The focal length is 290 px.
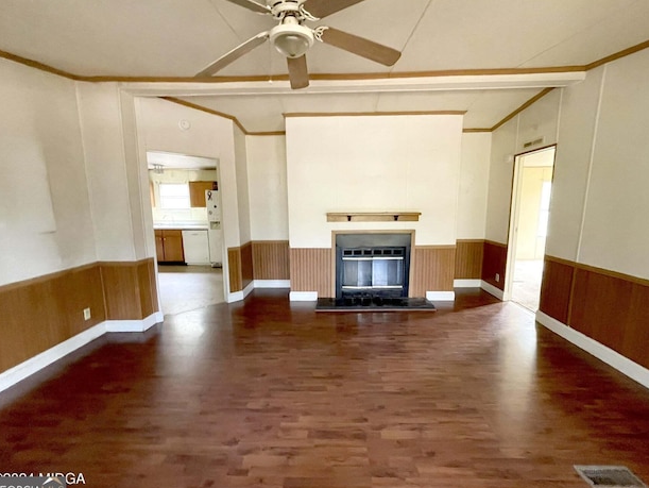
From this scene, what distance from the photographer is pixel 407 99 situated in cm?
360

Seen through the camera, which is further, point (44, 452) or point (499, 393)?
point (499, 393)

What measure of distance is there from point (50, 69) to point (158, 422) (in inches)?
130

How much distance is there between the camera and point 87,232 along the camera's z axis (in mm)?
3191

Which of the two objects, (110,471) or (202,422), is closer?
(110,471)

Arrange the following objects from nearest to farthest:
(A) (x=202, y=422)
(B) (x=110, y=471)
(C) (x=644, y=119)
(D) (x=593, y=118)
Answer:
(B) (x=110, y=471)
(A) (x=202, y=422)
(C) (x=644, y=119)
(D) (x=593, y=118)

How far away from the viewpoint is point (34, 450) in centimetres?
177

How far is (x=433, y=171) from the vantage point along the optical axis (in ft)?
13.5

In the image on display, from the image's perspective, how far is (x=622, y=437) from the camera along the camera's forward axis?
5.77ft

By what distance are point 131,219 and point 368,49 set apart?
2994 millimetres

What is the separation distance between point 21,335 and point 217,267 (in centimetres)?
429

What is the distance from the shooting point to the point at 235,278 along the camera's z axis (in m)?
4.44

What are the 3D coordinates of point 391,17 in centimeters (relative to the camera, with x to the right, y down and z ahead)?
(48, -161, 204)

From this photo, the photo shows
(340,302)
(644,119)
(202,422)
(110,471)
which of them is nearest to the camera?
(110,471)

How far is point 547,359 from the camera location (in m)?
2.67

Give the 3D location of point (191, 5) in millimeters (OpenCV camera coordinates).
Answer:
(-868, -1558, 1908)

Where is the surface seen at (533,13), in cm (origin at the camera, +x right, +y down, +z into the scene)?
(145, -160, 197)

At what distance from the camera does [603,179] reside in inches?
105

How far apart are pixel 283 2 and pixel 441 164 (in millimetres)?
3203

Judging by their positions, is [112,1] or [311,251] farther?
[311,251]

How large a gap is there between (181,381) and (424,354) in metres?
2.23

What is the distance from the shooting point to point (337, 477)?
154cm

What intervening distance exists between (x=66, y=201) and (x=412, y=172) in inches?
162
